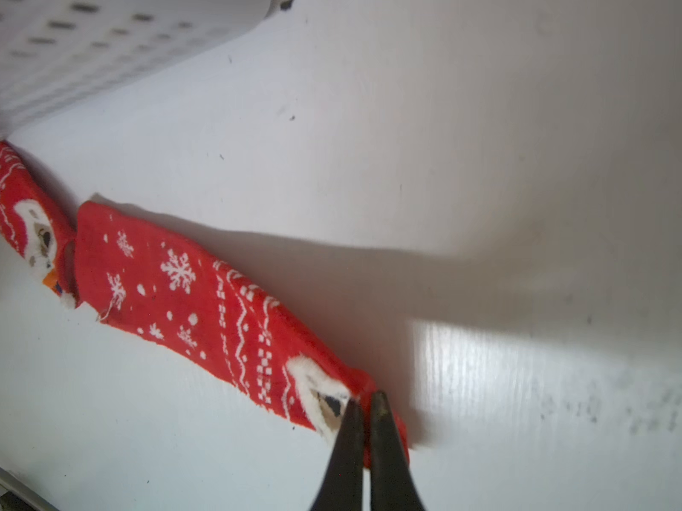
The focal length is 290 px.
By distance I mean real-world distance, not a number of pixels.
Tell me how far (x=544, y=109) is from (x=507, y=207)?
0.03 meters

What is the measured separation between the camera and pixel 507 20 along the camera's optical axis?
0.276 feet

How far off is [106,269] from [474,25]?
234 millimetres

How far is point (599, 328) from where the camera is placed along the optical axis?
0.303 ft

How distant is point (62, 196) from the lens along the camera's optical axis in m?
0.20

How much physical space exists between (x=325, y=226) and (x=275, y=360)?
0.06m

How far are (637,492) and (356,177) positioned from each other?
0.15 metres

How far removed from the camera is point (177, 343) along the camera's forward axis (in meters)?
0.17

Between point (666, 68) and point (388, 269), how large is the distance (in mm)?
98

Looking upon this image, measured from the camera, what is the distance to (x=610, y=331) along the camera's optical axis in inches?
3.59

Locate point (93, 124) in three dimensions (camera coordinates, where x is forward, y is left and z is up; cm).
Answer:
(16.8, 13.9, 6.9)

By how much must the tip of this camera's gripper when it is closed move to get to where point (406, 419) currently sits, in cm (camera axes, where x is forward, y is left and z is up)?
(3.6, -2.5, -2.1)

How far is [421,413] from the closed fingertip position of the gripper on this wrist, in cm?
4.7

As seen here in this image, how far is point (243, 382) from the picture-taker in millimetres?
151

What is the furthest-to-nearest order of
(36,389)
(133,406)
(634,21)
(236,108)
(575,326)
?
(36,389), (133,406), (236,108), (575,326), (634,21)

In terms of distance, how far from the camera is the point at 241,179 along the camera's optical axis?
0.447 feet

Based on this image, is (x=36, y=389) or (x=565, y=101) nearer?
(x=565, y=101)

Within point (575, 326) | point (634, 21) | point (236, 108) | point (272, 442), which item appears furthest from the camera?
point (272, 442)

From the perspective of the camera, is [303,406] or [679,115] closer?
[679,115]

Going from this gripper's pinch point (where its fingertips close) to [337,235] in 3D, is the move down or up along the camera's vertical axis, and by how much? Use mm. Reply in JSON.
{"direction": "up", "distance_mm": 58}

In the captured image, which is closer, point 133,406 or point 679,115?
point 679,115

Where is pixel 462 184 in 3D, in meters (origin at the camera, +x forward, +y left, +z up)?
(0.100, -0.043, 0.024)

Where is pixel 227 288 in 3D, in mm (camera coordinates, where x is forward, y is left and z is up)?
(140, 54, -15)

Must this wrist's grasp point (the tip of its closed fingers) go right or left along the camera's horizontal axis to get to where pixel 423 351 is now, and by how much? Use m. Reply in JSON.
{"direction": "right", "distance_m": 0.029}

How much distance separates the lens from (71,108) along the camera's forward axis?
0.17 metres

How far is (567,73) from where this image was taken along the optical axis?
3.20 inches

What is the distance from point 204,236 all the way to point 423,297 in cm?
11.6
